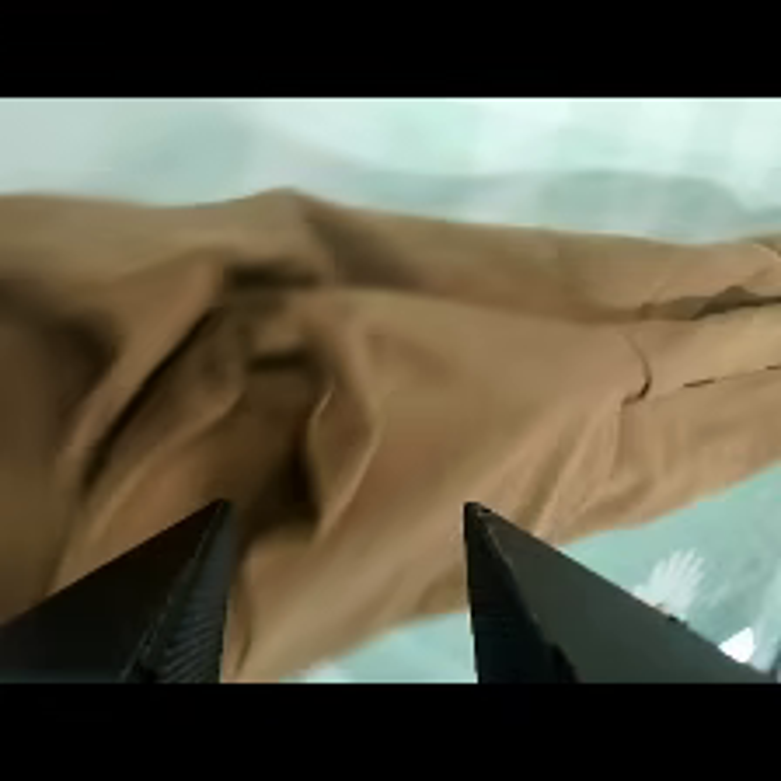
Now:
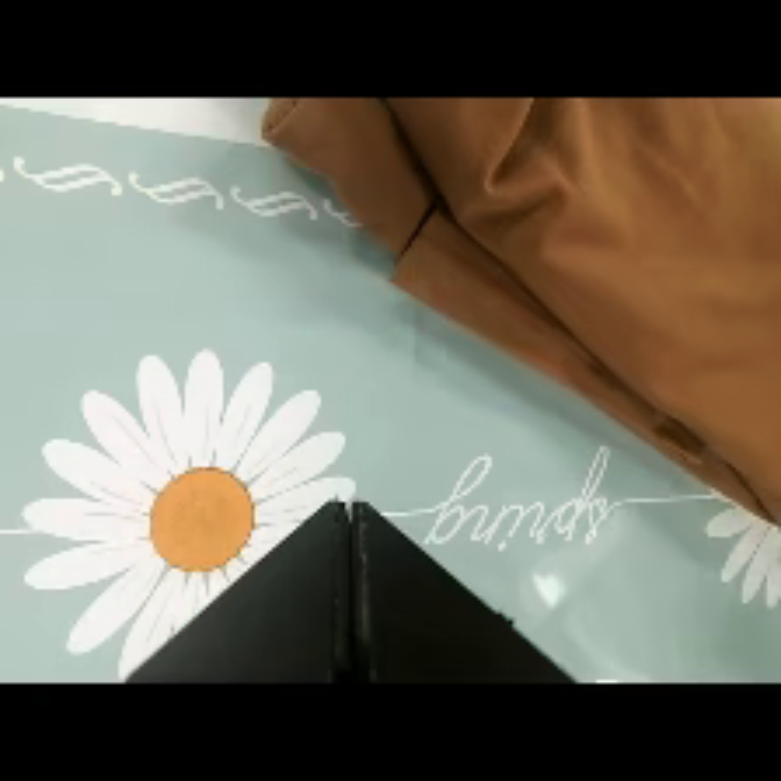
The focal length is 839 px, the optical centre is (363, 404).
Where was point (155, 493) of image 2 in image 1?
out of view
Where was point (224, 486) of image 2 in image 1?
out of view
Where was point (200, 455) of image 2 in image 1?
out of view
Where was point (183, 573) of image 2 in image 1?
out of view
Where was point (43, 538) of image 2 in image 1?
out of view
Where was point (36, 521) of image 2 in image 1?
out of view
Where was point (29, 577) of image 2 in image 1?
out of view
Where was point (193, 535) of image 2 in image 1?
out of view
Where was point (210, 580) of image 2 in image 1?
out of view
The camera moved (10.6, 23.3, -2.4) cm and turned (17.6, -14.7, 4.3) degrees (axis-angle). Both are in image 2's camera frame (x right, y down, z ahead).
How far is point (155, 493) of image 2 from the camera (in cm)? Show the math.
Match in image 1: out of view, so can't triangulate
Estimated depth ~ 28.8 cm
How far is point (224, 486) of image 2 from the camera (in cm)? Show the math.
Match in image 1: out of view, so can't triangulate
Estimated depth ~ 29.9 cm
